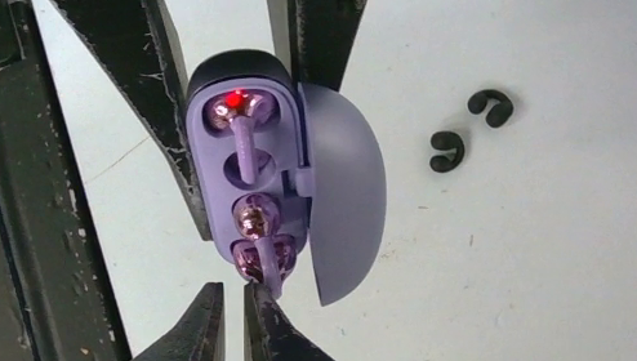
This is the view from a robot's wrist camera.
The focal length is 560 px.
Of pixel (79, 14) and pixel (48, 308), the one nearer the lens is pixel (79, 14).
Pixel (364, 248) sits 13.8 centimetres from the camera.
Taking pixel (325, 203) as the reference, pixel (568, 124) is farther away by 25.8 centimetres.
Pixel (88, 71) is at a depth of 38.3 centimetres.
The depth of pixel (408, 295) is 37.2 centimetres.
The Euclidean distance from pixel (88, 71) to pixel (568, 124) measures 32.3 centimetres.
